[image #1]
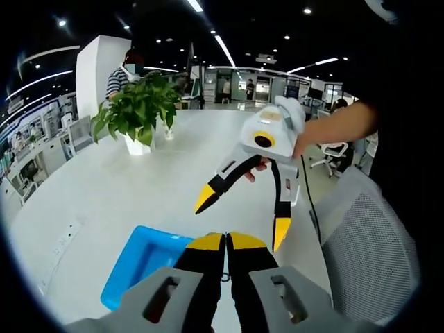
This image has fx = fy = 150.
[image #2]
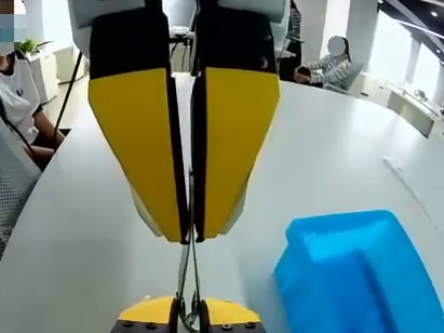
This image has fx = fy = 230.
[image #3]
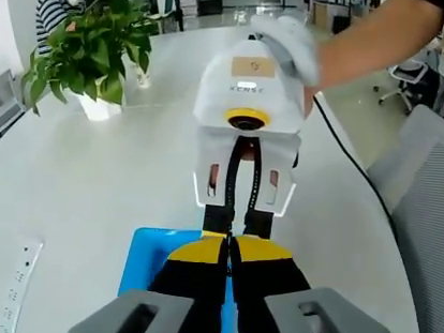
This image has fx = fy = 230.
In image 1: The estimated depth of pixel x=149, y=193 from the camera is 36 cm.
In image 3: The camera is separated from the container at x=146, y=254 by 27 cm.
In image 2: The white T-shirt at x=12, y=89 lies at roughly 50 cm from the camera.
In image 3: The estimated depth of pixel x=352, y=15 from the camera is 351 cm.
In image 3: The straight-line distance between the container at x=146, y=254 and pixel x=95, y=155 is 30 cm.
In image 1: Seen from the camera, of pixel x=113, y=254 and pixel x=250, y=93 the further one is pixel x=250, y=93.
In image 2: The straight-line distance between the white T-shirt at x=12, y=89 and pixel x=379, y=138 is 110 cm.
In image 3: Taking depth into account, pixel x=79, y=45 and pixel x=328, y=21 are 501 cm apart.
